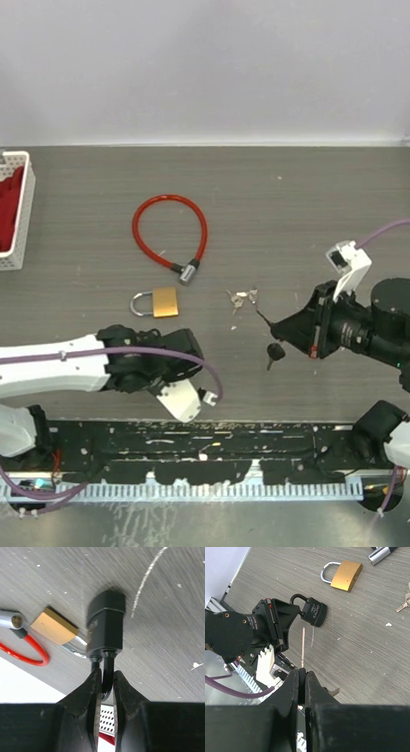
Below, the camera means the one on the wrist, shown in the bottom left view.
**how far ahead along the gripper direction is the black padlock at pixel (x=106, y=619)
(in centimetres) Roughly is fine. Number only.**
3

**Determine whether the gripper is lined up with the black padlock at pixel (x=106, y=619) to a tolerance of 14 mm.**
nope

